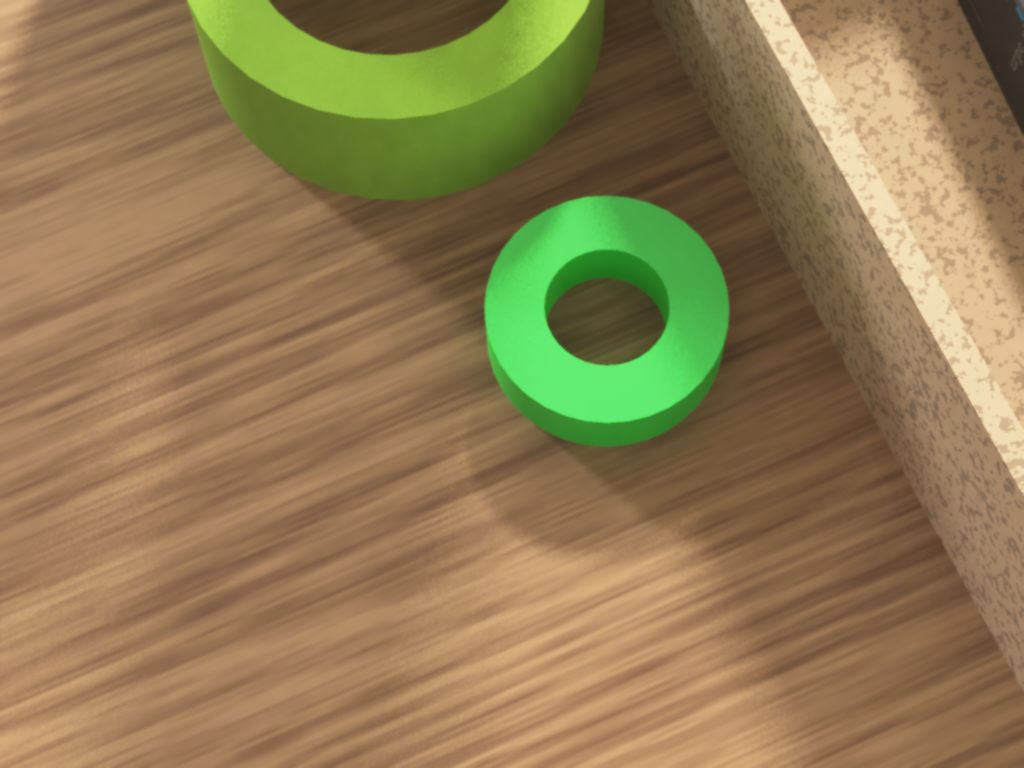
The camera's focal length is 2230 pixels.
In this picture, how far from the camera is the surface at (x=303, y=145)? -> 581 millimeters
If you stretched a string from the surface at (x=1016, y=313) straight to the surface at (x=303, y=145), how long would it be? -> 191 millimeters
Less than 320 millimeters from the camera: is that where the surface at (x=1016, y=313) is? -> no
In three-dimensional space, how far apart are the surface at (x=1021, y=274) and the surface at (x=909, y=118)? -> 53 millimeters
